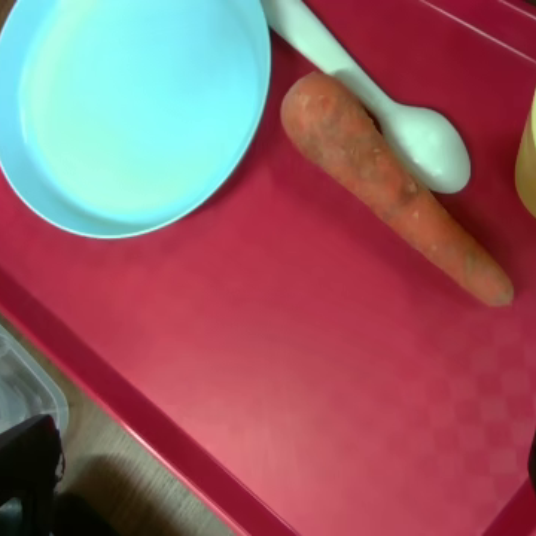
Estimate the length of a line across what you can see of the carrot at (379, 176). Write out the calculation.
True span: about 14.6 cm
Endpoints: (291, 88), (507, 304)
Span in the image = sqrt((507 - 291)^2 + (304 - 88)^2) = 305 px
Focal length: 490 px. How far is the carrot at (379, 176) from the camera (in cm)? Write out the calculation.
Distance from the camera = focal length * true span / span in the image = 490 * 14.6 / 305 = 23.5 cm
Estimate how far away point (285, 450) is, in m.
0.263
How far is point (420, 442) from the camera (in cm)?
24.6
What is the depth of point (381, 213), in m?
0.234
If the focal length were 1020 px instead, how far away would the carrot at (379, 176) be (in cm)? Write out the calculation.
Distance from the camera = focal length * true span / span in the image = 1020 * 14.6 / 305 = 48.8 cm
